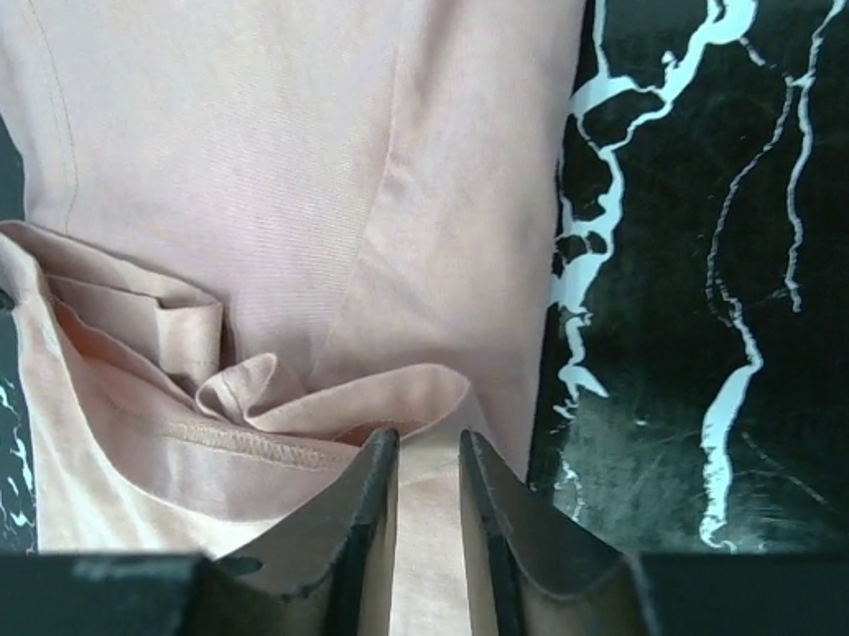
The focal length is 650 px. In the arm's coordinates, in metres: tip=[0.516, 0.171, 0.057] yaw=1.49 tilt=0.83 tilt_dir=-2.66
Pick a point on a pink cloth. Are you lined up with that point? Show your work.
Pink cloth: pixel (280, 253)
Going straight down, the gripper lands at: (455, 428)
Gap right in the image ≈ -0.070 m
Gap up in the image ≈ 0.042 m
Image right, in the arm's axes = (cos(yaw), sin(yaw)) = (cos(1.49), sin(1.49)) = (0.081, 0.997)
Image up, in the arm's axes = (-sin(yaw), cos(yaw)) = (-0.997, 0.081)
Move = gap right · image right + gap up · image up = -0.070 · (0.081, 0.997) + 0.042 · (-0.997, 0.081) = (-0.048, -0.066) m
Target = tip + move = (0.516, 0.171) + (-0.048, -0.066) = (0.468, 0.105) m
Length of the move = √((-0.048)² + (-0.066)²) = 0.082 m
Lined up (within 0.02 m)? 0.082 ≥ 0.02, so no
